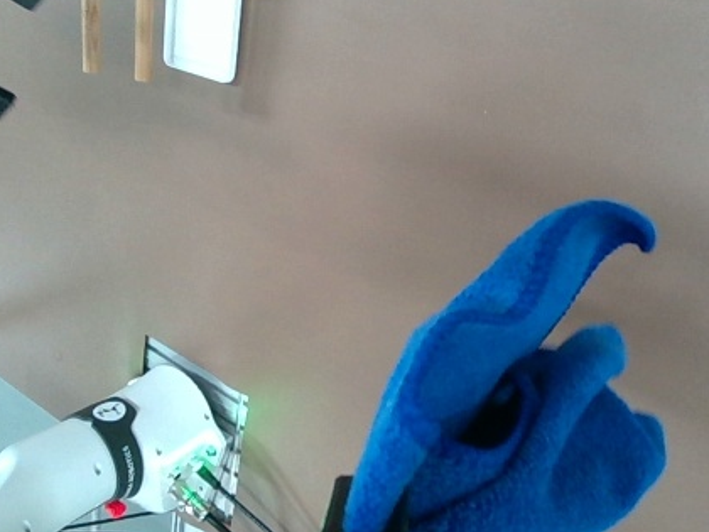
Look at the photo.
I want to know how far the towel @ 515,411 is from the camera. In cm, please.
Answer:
Its depth is about 15.2 centimetres.
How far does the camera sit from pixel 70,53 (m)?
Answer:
The depth is 0.900 metres.
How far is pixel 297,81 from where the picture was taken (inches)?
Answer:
Close to 27.2 inches.
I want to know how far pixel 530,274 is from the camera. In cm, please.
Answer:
Looks like 14.5 centimetres.
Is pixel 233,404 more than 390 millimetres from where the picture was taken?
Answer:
yes
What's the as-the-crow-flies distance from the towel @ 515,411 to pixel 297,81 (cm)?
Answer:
roughly 59.2 centimetres
